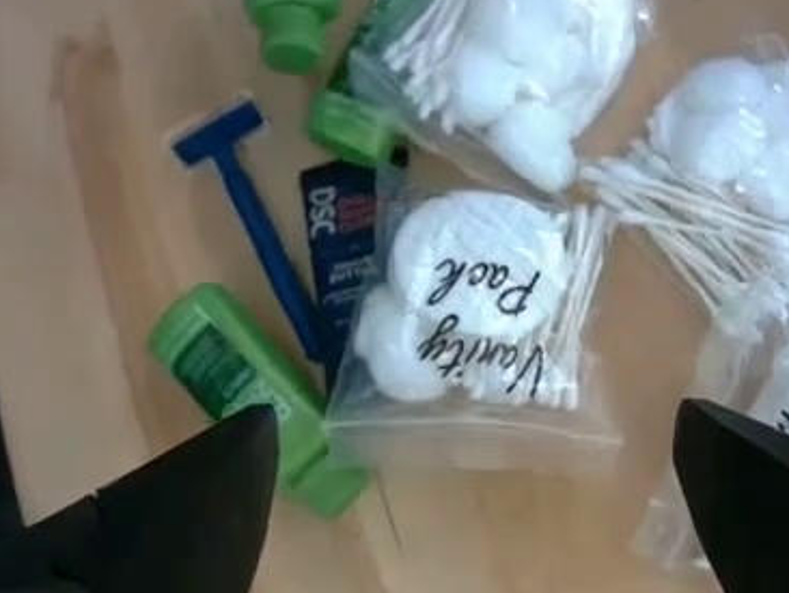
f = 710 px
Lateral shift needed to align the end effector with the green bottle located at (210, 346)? Should be 91 mm to the left.
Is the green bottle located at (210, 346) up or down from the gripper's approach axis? Go down.
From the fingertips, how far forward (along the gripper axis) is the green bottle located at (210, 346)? The green bottle located at (210, 346): 144 mm.
